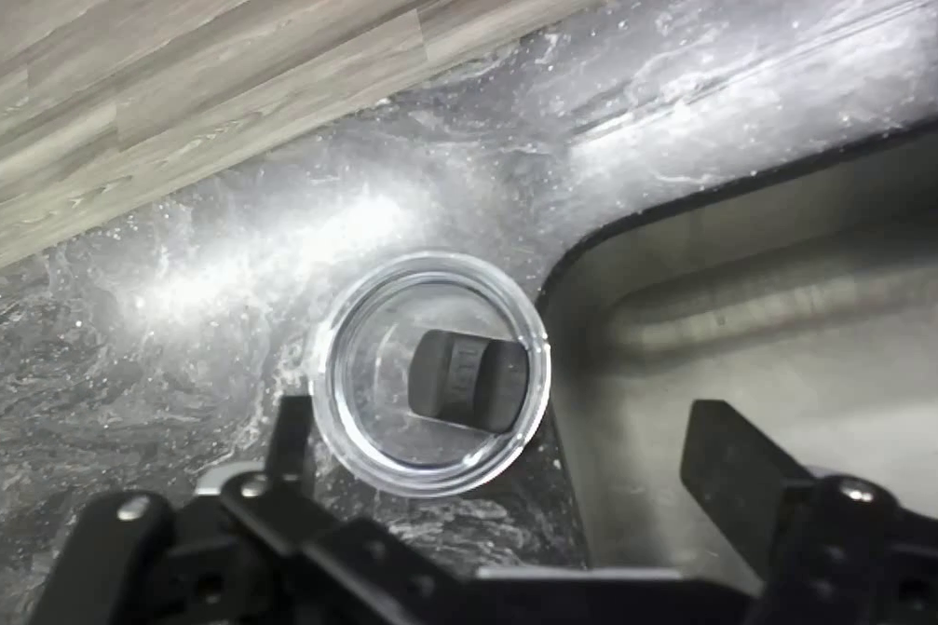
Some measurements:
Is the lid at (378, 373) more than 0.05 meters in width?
yep
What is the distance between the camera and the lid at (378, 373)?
26.5 centimeters
